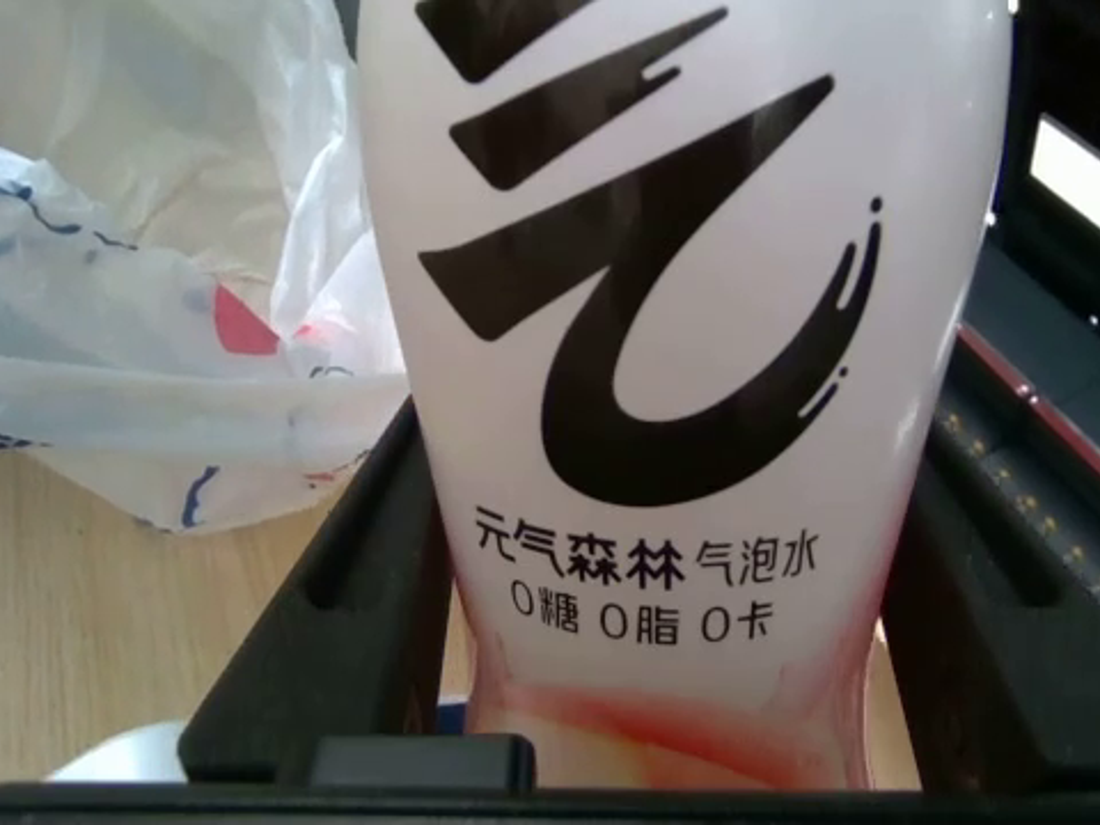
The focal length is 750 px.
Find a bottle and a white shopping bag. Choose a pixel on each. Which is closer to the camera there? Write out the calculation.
Bottle: at (661, 344), depth: about 6.4 cm
White shopping bag: at (79, 299), depth: about 15.6 cm
Comparison: 6.4 < 15.6
Answer: bottle
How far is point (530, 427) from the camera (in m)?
0.070
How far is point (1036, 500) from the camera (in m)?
1.818
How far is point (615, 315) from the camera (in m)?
0.063
